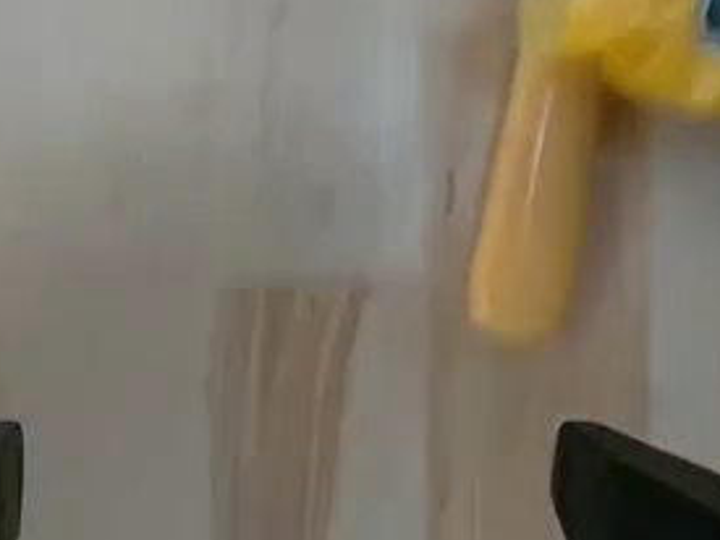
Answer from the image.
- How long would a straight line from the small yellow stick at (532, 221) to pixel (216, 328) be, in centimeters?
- 6.4 cm
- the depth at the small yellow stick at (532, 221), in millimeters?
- 166 mm
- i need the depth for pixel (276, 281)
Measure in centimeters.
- 16.8 cm
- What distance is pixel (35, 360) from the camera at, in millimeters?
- 163 mm
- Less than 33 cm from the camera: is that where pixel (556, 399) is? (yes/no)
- yes
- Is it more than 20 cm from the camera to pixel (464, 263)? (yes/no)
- no
